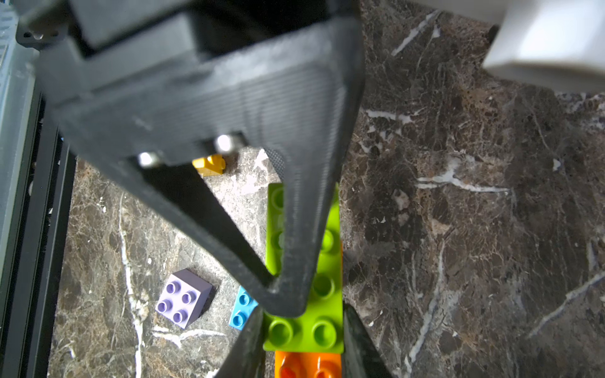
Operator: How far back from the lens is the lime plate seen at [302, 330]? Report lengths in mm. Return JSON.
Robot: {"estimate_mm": 83}
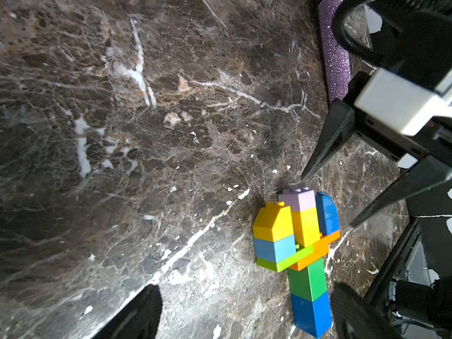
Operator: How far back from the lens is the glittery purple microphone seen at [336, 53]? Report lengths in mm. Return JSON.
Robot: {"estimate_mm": 346}
